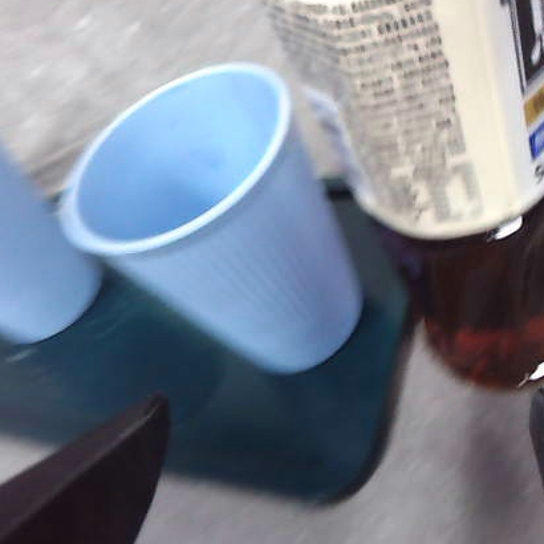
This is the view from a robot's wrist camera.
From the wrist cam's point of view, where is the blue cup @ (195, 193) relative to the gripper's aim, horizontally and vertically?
Left 66 mm; up 10 mm.
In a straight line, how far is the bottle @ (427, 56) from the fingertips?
72 mm.
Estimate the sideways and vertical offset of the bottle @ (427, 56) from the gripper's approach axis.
Right 14 mm; up 68 mm.
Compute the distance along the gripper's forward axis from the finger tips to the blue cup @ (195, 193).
144 mm.
